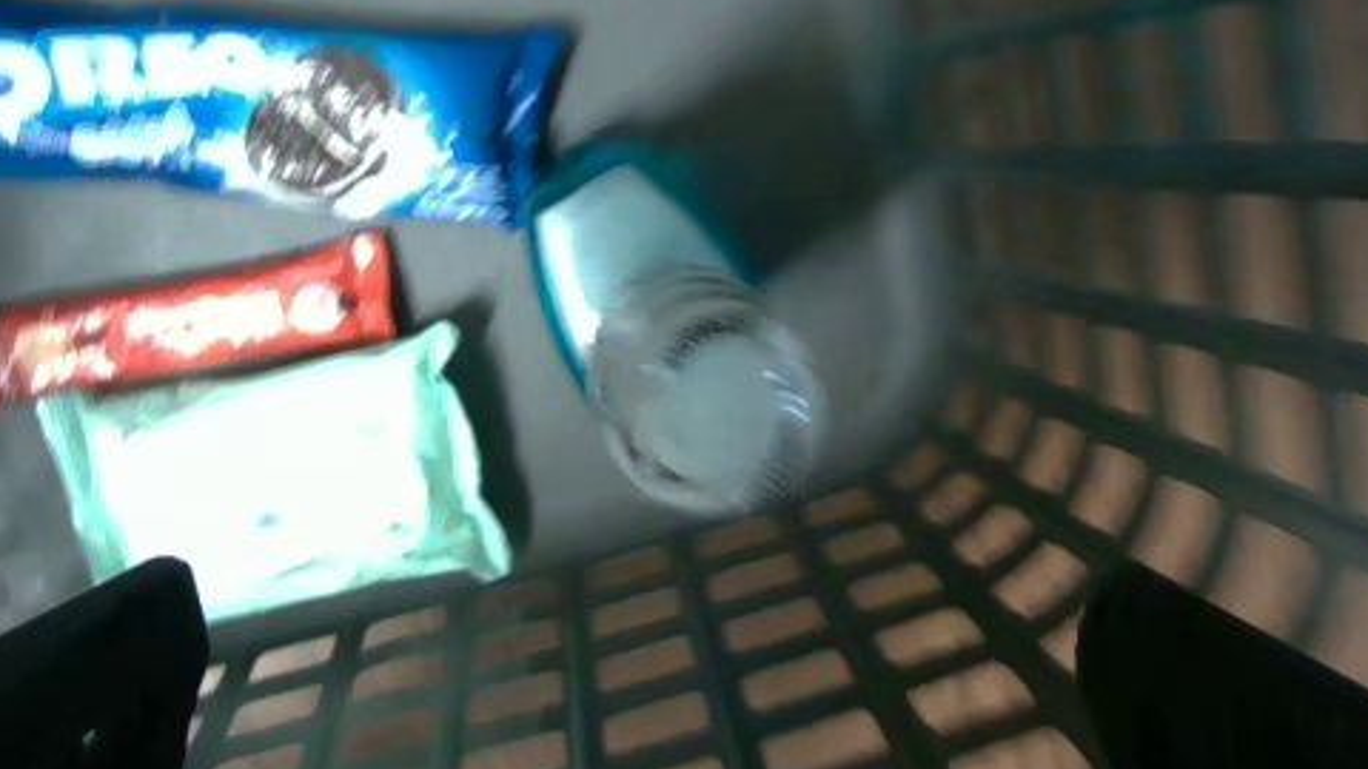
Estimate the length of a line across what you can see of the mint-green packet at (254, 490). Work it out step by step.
Actual span ≈ 12.5 cm
Edge pixels: (75, 524), (473, 449)
Apparent span = sqrt((473 - 75)^2 + (524 - 449)^2) = 405 px
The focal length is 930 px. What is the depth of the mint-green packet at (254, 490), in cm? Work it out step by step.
Depth = focal length * actual span / apparent span = 930 * 12.5 / 405 = 28.7 cm
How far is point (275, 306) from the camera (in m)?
0.283
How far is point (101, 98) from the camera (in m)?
0.255
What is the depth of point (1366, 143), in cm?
14.8
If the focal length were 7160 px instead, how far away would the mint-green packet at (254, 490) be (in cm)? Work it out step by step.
Depth = focal length * actual span / apparent span = 7160 * 12.5 / 405 = 221.0 cm
